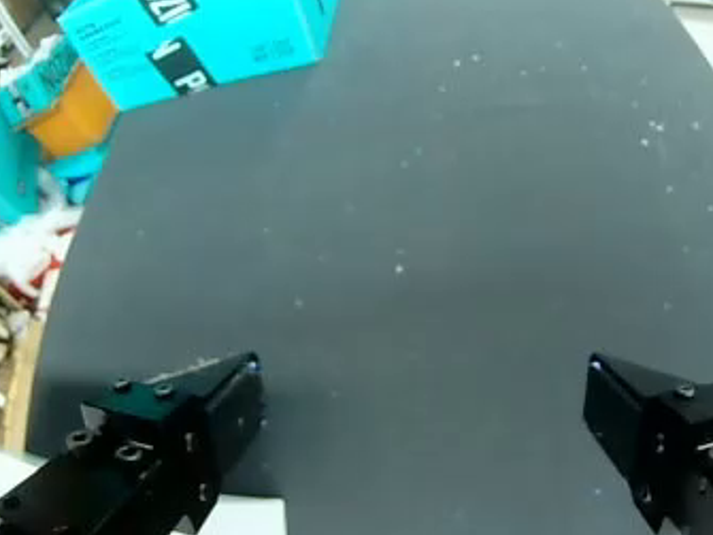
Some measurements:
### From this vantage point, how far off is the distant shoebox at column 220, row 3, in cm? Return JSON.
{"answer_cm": 36.9}

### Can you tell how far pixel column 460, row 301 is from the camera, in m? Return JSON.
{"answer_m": 0.284}

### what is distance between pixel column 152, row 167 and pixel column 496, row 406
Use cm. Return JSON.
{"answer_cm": 39.6}

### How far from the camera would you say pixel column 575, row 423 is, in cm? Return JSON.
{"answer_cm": 23.0}

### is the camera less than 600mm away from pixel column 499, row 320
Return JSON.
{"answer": true}

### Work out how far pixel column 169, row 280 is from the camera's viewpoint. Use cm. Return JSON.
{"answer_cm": 35.9}

